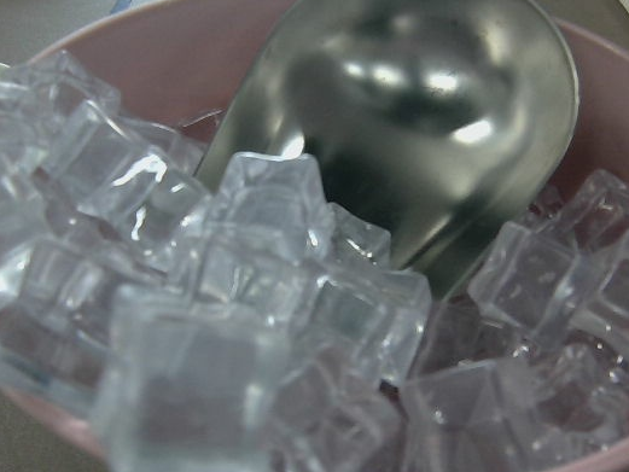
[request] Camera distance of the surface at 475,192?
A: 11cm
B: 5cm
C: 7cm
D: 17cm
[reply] D
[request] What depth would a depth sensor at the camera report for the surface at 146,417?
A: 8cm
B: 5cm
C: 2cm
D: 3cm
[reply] A
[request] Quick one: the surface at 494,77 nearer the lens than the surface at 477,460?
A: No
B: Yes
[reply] A
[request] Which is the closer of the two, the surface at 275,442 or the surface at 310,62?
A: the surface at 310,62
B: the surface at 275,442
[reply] B
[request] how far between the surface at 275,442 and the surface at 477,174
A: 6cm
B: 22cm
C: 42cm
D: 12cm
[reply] D
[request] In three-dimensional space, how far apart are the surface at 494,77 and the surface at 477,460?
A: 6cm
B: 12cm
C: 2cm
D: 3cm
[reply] B
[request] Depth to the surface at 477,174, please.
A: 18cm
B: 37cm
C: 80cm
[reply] A
